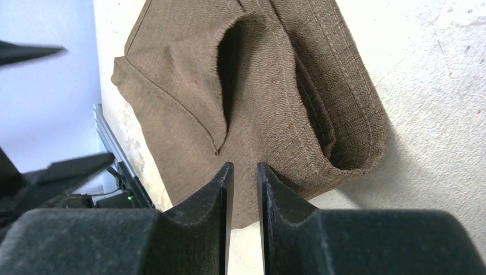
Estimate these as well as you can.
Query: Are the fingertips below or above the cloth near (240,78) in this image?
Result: The fingertips appear below the cloth near (240,78) in the image.
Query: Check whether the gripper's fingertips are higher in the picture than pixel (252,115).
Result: Nope.
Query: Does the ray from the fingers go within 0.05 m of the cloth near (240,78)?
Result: Yep.
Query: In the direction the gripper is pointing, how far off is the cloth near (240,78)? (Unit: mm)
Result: I'd say 56 mm.
